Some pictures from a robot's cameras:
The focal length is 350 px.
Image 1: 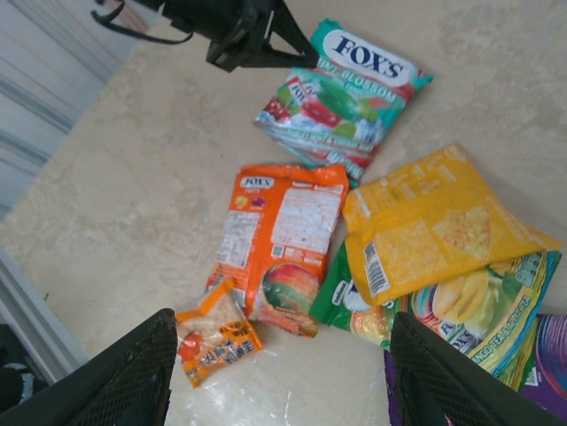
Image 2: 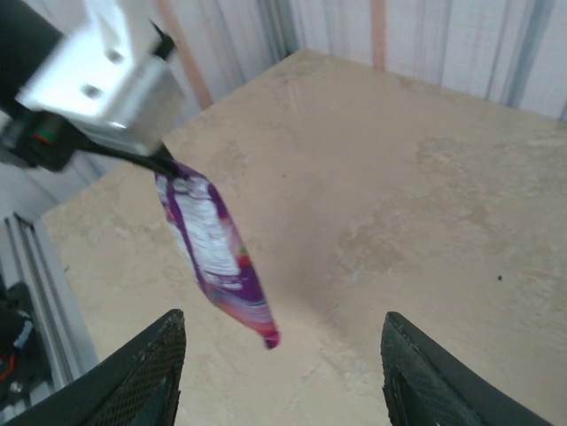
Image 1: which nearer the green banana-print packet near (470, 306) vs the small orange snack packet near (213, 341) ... the green banana-print packet
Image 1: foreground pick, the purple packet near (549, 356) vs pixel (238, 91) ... the purple packet near (549, 356)
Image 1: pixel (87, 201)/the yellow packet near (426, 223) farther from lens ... pixel (87, 201)
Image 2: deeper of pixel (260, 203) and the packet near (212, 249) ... pixel (260, 203)
